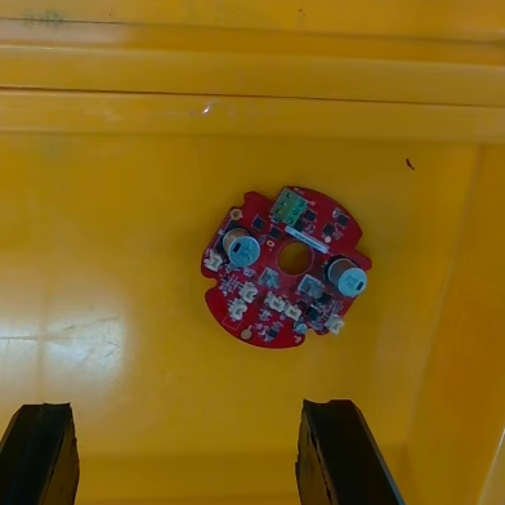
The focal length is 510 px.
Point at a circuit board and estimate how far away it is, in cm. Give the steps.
Position in the image: (251, 290)
Edges: (242, 341), (327, 196)
Size in pixels = √((327 − 242)² + (341 − 196)²) = 168 px
Physical size ≈ 9.2 cm
Depth = focal length × physical size ÷ size in pixels = 510 × 9.2 ÷ 168 = 27.9 cm
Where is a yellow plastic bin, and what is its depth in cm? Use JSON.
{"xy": [77, 70], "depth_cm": 17.6}
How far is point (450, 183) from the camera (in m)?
0.274
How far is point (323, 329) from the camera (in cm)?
28.3
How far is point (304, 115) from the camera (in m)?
0.187
